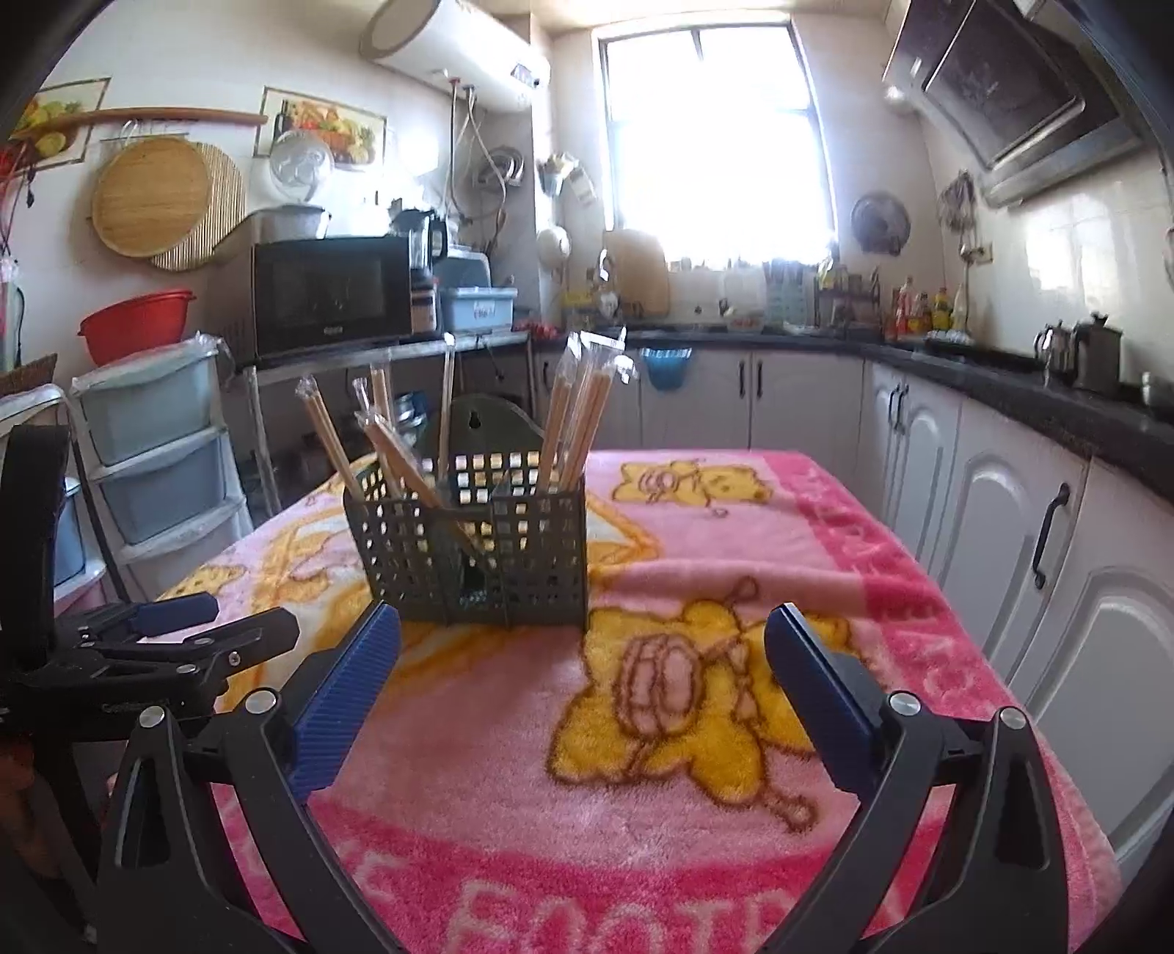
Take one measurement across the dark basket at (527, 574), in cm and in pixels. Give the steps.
Real size ≈ 13.3 cm
Edge pixels: (463, 455), (466, 622)
Apparent size = sqrt((466 - 463)^2 + (622 - 455)^2) = 167 px
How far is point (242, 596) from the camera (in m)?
0.353
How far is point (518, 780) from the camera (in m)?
0.193
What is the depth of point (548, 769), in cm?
20.1
